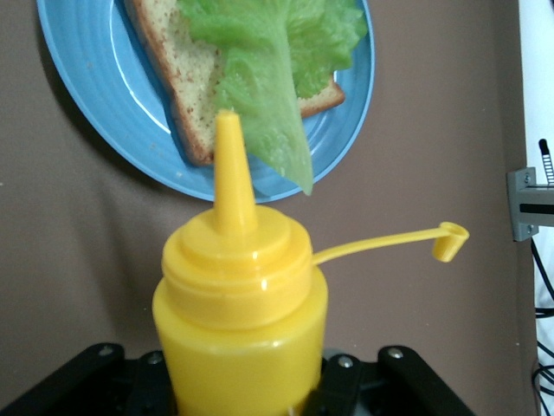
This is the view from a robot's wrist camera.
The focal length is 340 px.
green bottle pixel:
not in view
camera depth of the bottle at (238, 303):
0.08 m
